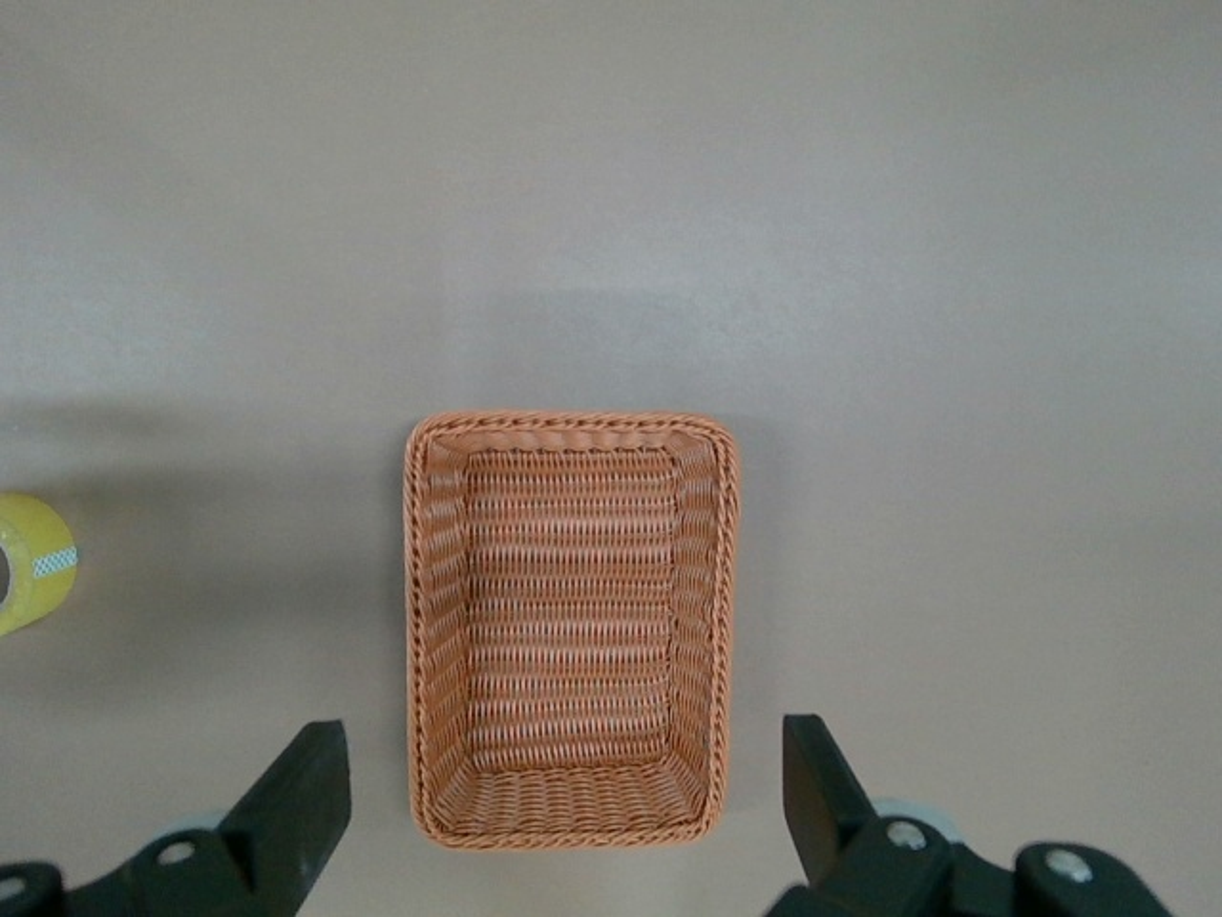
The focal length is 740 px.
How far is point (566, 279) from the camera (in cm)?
57.2
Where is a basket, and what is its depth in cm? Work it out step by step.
Pixel: (569, 535)
Edge pixels: (571, 413), (571, 845)
Apparent size = 845 − 413 = 432 px
Actual size ≈ 33.5 cm
Distance = focal length × actual size ÷ apparent size = 740 × 33.5 ÷ 432 = 57.4 cm
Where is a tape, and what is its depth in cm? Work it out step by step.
Pixel: (35, 539)
Edge pixels: (38, 501), (38, 618)
Apparent size = 618 − 501 = 117 px
Actual size ≈ 8.9 cm
Distance = focal length × actual size ÷ apparent size = 740 × 8.9 ÷ 117 = 56.3 cm
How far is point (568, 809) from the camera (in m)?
0.593
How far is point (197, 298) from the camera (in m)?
0.559
